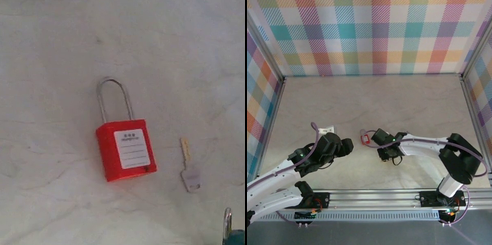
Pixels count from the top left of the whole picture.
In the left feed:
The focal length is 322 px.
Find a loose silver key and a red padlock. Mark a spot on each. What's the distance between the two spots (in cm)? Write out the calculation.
Loose silver key: pixel (188, 170), depth ≈ 30.2 cm
Red padlock: pixel (125, 149), depth ≈ 25.2 cm
Difference across the image ≈ 6.7 cm
Depth difference = 30.2 - 25.2 = 5.0 cm
Straight-line distance = sqrt(difference across the image^2 + depth difference^2) = sqrt(6.7^2 + 5.0^2) = 8.4 cm
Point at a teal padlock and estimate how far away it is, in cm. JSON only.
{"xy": [234, 237], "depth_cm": 28.2}
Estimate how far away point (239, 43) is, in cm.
37.7
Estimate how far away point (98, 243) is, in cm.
24.9
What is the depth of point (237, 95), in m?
0.356
